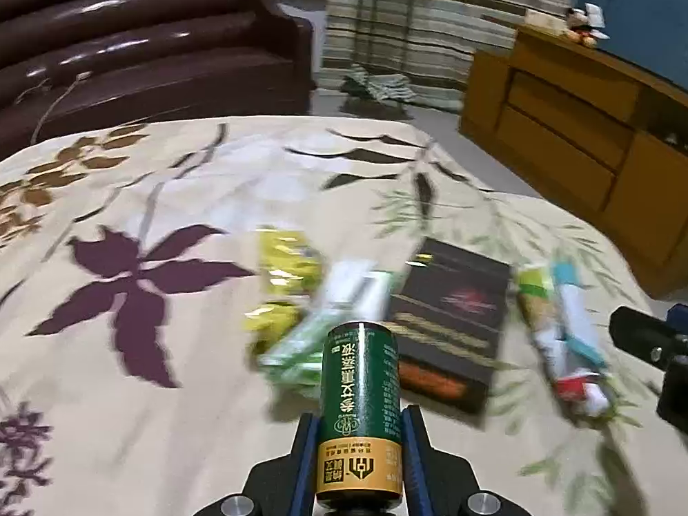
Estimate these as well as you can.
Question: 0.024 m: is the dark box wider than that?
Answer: yes

